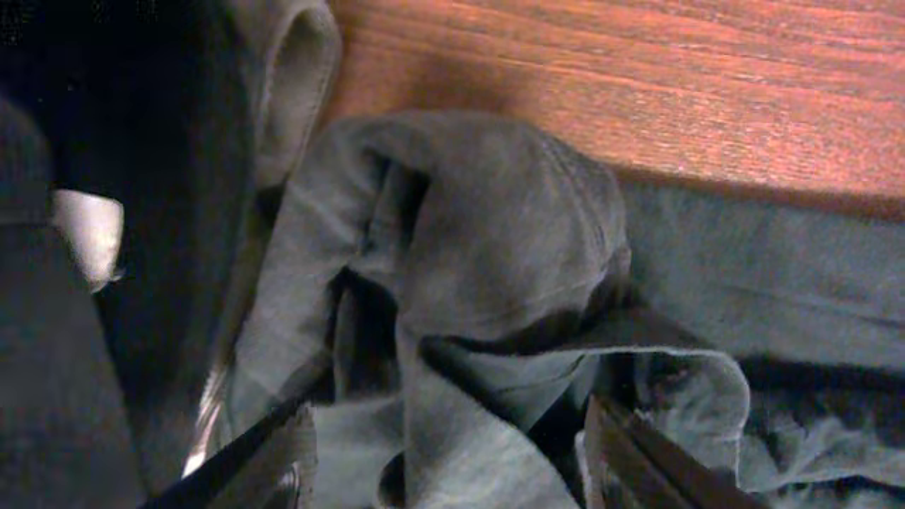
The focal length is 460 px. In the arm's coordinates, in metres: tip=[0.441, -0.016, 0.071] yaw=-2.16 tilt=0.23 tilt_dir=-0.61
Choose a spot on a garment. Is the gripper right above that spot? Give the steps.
Garment: at (495, 283)
Spot straight below the gripper: (450, 374)
Error right in the picture ~ 0.011 m
Error up in the picture ~ 0.023 m
Picture right, in the arm's axes = (cos(yaw), sin(yaw)) = (cos(-2.16), sin(-2.16)) = (-0.556, -0.831)
Picture up, in the arm's axes = (-sin(yaw), cos(yaw)) = (0.831, -0.556)
Move = error right * picture right + error up * picture up = 0.011 * (-0.556, -0.831) + 0.023 * (0.831, -0.556) = (0.013, -0.022) m
New position = tip + move = (0.441, -0.016) + (0.013, -0.022) = (0.454, -0.038) m
Distance to move = sqrt(0.013**2 + (-0.022)**2) = 0.026 m
Lined up (within 0.02 m)? 0.026 >= 0.02, so no
